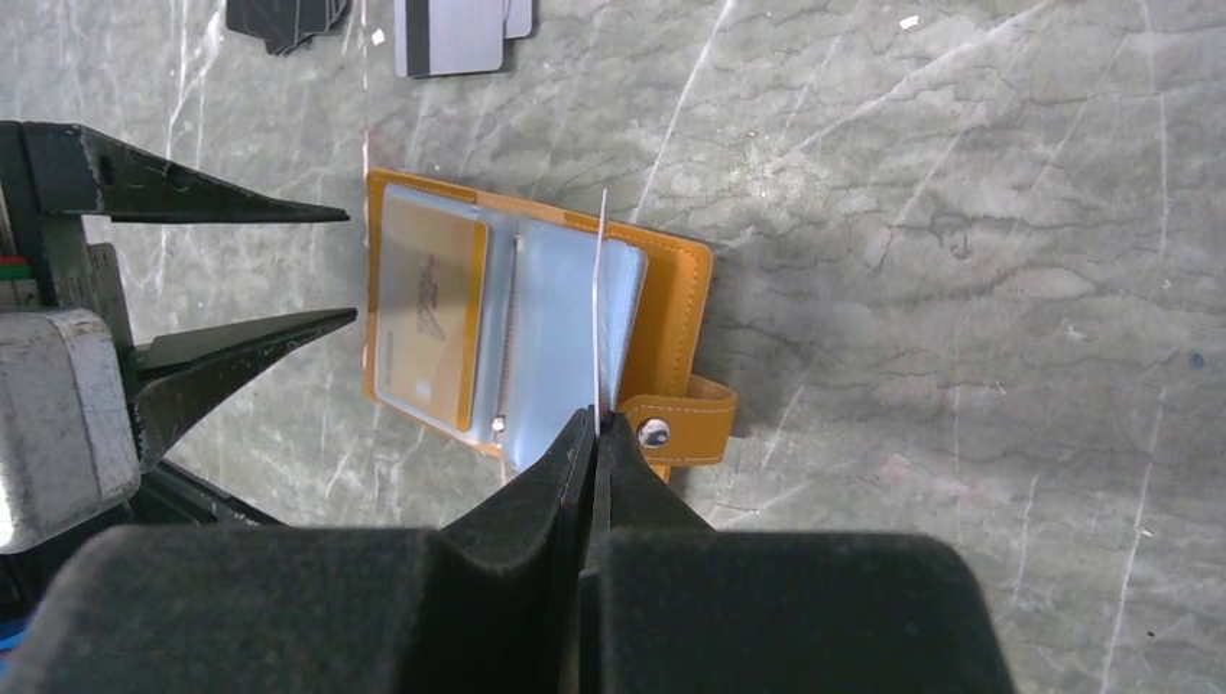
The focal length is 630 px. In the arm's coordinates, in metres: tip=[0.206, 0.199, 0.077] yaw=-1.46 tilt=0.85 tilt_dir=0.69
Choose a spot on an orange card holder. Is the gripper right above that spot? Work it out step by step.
Orange card holder: pixel (681, 291)
Spot straight below the gripper: (690, 381)
Gap right in the picture ~ -0.004 m
Gap up in the picture ~ 0.027 m
Picture right, in the arm's axes = (cos(yaw), sin(yaw)) = (cos(-1.46), sin(-1.46)) = (0.111, -0.994)
Picture up, in the arm's axes = (-sin(yaw), cos(yaw)) = (0.994, 0.111)
Move = gap right * picture right + gap up * picture up = -0.004 * (0.111, -0.994) + 0.027 * (0.994, 0.111) = (0.026, 0.007) m
New position = tip + move = (0.206, 0.199) + (0.026, 0.007) = (0.232, 0.206) m
Length of the move = sqrt(0.026**2 + 0.007**2) = 0.027 m
Lined up (within 0.02 m)? 0.027 >= 0.02, so no
